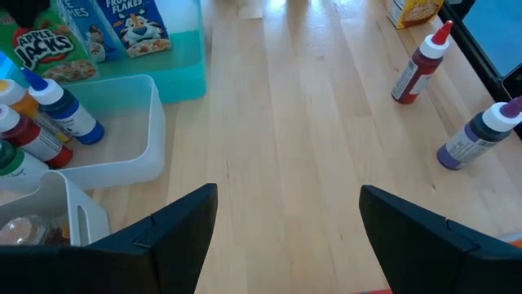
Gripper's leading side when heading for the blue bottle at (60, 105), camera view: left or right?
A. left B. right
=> A
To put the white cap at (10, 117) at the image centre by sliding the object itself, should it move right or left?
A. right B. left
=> A
